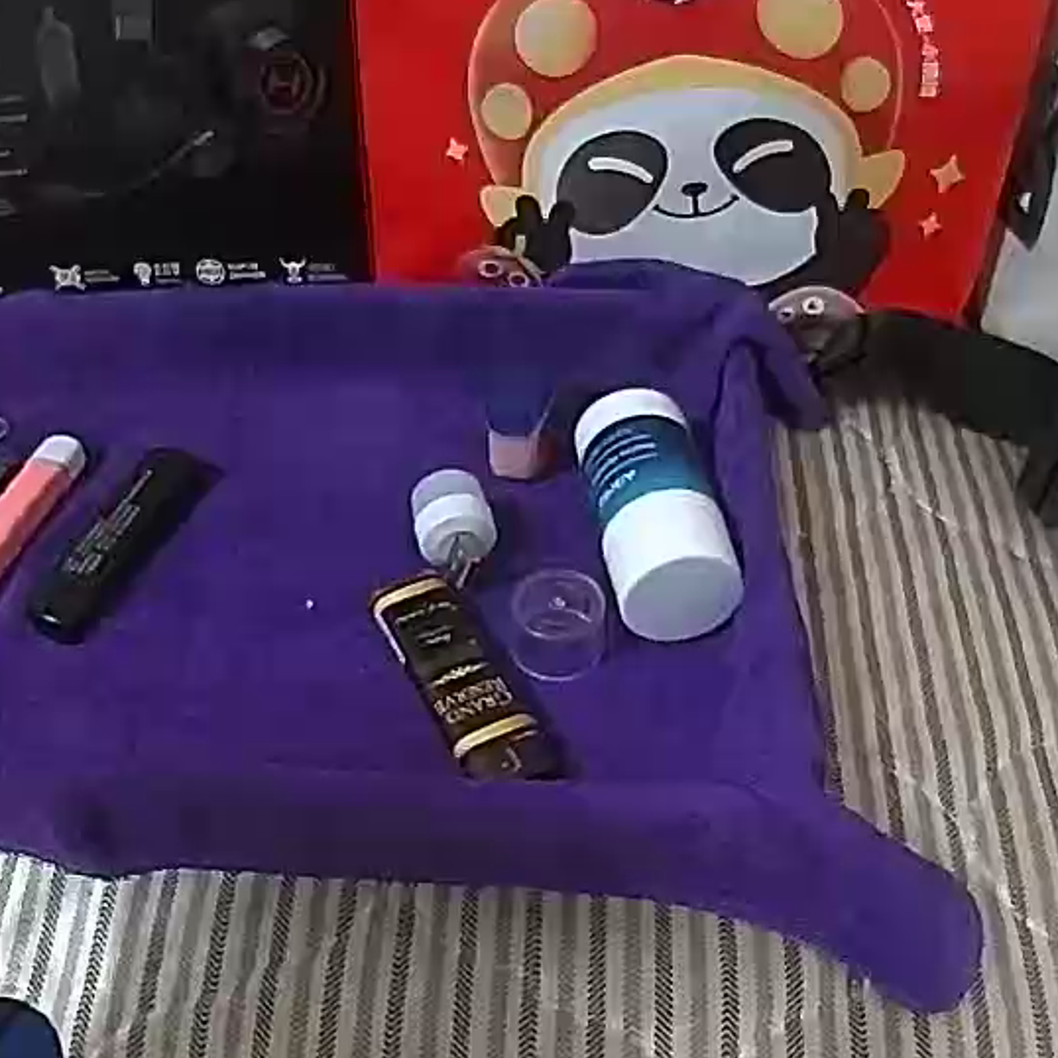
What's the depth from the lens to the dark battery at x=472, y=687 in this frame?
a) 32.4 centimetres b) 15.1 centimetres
a)
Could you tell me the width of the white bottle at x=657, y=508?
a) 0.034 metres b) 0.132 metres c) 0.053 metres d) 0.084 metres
a)
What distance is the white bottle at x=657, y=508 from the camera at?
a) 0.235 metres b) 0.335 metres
b)
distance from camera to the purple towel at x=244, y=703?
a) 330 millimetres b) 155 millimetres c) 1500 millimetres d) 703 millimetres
a)
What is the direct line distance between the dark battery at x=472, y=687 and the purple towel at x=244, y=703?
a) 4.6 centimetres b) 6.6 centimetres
b)
